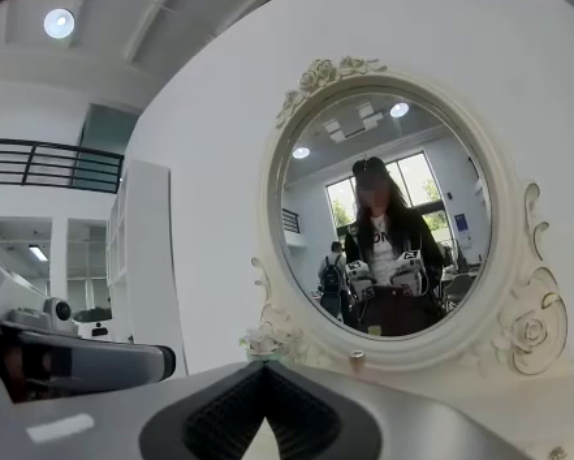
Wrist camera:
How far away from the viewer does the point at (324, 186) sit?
459 millimeters
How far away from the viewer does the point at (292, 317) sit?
410 millimeters
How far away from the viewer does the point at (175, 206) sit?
983 millimeters
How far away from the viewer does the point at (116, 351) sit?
68 millimeters
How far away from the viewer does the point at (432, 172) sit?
333 millimeters
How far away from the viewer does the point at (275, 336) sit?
380 millimeters
